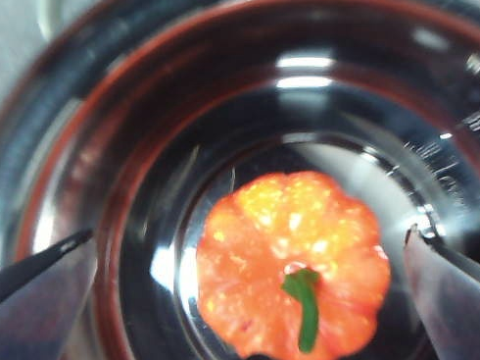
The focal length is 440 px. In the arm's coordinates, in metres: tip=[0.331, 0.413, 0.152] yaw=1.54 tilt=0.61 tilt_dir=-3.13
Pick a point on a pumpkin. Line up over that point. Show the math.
Pumpkin: pixel (292, 260)
Going straight down, the gripper lands at: (252, 243)
Error right in the image ~ 0.014 m
Error up in the image ~ -0.005 m
Image right, in the arm's axes = (cos(yaw), sin(yaw)) = (cos(1.54), sin(1.54)) = (0.031, 1.000)
Image up, in the arm's axes = (-sin(yaw), cos(yaw)) = (-1.000, 0.031)
Move = error right * image right + error up * image up = 0.014 * (0.031, 1.000) + (-0.005) * (-1.000, 0.031) = (0.005, 0.014) m
Target = tip + move = (0.331, 0.413) + (0.005, 0.014) = (0.336, 0.427) m
Length of the move = sqrt(0.005**2 + 0.014**2) = 0.015 m
Lined up before moving (within 0.02 m)? 0.015 < 0.02, so yes
